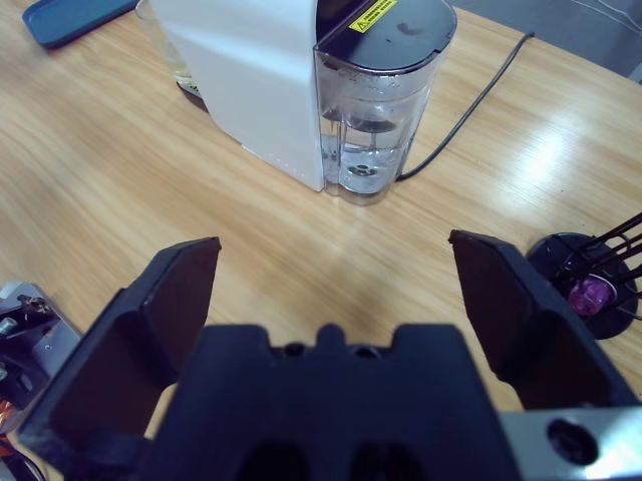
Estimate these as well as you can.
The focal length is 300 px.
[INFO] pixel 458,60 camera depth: 43.4 centimetres
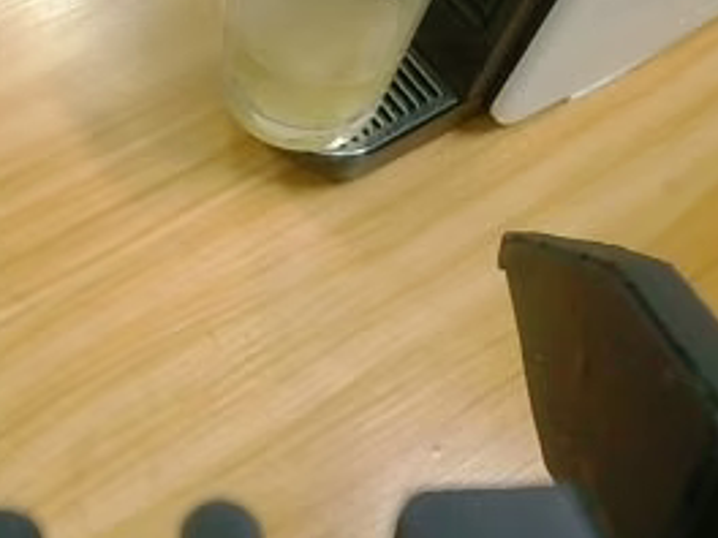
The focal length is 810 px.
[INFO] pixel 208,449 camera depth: 27.7 centimetres
